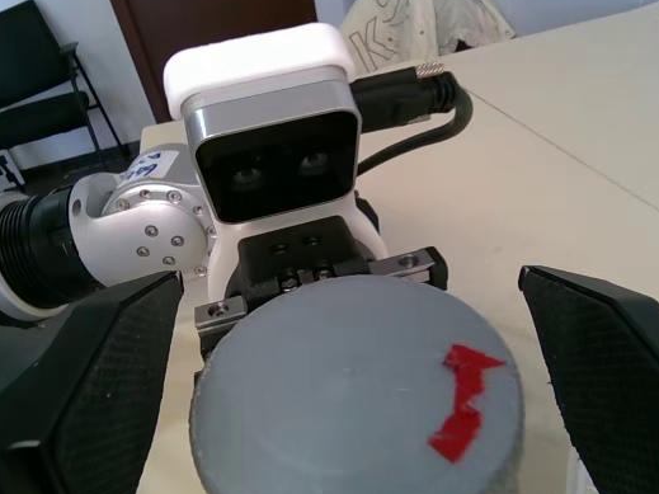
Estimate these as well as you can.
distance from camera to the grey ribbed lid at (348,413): 2.7 inches
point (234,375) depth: 3.1 inches
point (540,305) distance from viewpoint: 3.8 inches
